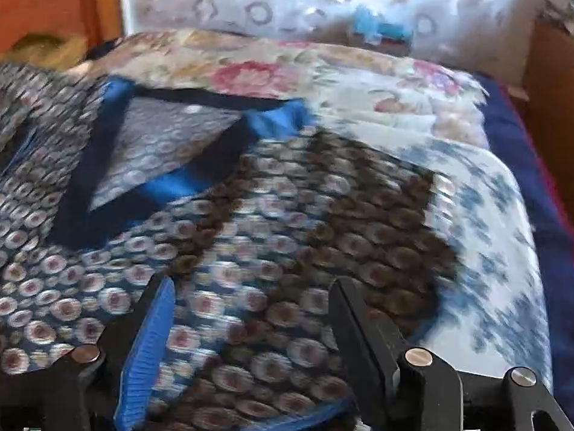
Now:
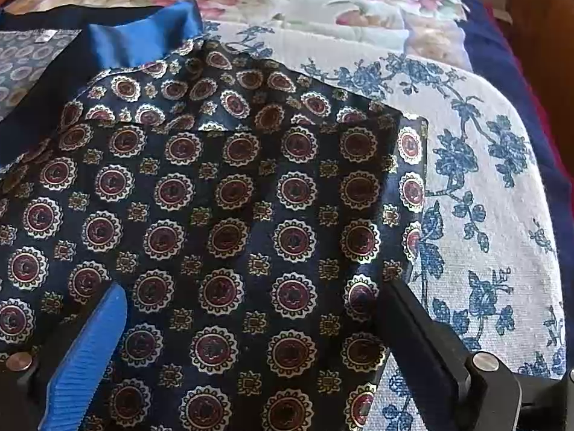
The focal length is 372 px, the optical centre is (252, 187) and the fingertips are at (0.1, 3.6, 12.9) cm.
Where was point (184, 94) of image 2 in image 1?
[314, 159]
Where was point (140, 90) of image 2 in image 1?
[286, 155]
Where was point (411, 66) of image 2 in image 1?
[442, 146]
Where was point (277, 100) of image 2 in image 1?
[370, 166]
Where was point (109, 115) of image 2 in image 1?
[275, 169]
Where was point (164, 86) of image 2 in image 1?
[300, 153]
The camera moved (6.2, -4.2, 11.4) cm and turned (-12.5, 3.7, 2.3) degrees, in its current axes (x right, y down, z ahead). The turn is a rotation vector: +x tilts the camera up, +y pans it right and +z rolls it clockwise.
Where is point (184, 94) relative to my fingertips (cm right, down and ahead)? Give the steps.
Same point in image 1: (314, 159)
Lens distortion: small
With the camera's turn undone = (314, 159) rotated by (12.5, -3.7, -2.3) degrees = (289, 73)
Shift in x = 289 - 184 = 105 px
Pixels from centre = 289 - 252 = 37 px
Depth = (focal length · move right - pixels from centre · move ahead) / shift = (372 · 6.2 - 37 · 11.4) / 105 = (2306.4 - 421.8) / 105 = 1884.6 / 105 = 17.9 cm
Right of the camera ≈ -3.4 cm
Down from the camera ≈ -4.7 cm
From the fingertips = (right, down, depth) - fingertips = (-3.4, -4.7, 17.9) - (0.1, 3.6, 12.9) = (-3.5, -8.3, 5.0) cm
If I closed now, would that point be between the fingertips? no
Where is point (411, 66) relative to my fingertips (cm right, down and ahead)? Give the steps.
Same point in image 1: (442, 146)
Lens distortion: too large to triangulate
Depth ≈ 20.1 cm
Right of the camera ≈ 9.6 cm
Down from the camera ≈ -7.3 cm
From the fingertips = (right, down, depth) - fingertips = (9.6, -7.3, 20.1) - (0.1, 3.6, 12.9) = (9.5, -10.9, 7.2) cm
If I closed now, would that point be between the fingertips? no
